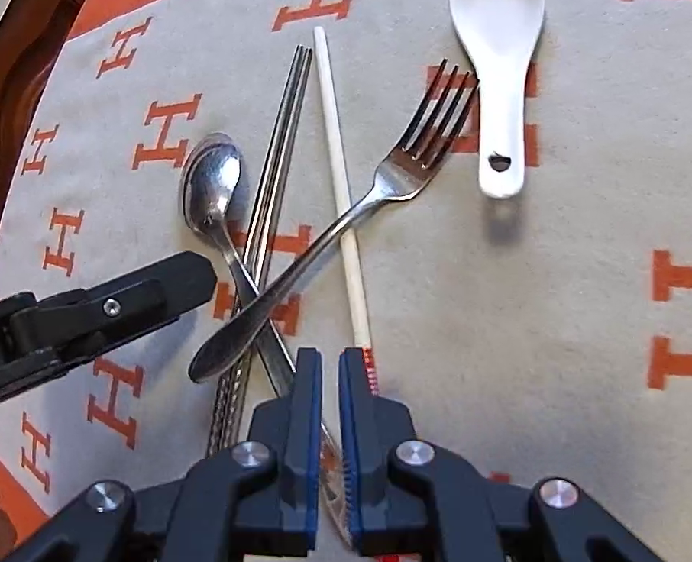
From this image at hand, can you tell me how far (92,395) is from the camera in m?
0.233

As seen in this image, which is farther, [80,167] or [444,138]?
[80,167]

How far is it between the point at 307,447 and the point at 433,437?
80 millimetres

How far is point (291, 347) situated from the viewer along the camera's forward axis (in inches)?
7.18

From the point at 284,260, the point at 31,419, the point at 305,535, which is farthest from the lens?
the point at 31,419

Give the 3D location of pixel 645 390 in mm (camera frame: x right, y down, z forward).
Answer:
(95, 37, 125)

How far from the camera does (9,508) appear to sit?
26.5 cm

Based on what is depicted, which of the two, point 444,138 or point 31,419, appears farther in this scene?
point 31,419

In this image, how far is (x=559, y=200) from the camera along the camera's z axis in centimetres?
14.7

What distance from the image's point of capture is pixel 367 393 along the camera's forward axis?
103mm

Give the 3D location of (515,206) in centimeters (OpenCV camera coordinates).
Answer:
(5.9, -2.5, 15.4)

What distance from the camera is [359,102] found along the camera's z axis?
18.9 centimetres

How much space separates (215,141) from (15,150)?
374 millimetres

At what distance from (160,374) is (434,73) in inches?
7.28

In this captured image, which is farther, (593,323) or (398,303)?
(398,303)

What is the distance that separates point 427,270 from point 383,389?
45mm

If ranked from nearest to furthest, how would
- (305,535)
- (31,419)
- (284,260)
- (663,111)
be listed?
(305,535) < (663,111) < (284,260) < (31,419)

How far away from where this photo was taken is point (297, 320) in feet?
0.602

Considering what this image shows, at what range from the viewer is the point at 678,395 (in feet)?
0.390

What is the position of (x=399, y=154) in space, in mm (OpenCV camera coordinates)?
(21, -49, 176)

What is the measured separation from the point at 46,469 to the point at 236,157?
0.239 metres

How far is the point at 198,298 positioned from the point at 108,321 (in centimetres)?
3.5

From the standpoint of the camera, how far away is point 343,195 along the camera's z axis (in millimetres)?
182
